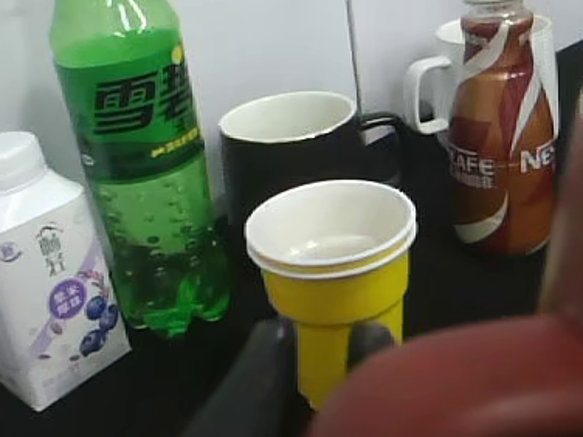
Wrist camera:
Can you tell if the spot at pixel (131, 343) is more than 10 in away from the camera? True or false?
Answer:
true
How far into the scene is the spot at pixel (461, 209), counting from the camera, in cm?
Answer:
43.6
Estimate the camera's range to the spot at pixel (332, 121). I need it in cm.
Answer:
46.0
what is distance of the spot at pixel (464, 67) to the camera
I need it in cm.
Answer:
41.2
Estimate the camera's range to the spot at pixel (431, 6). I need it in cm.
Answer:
62.5
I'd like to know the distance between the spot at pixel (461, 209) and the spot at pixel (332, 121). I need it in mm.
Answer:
94
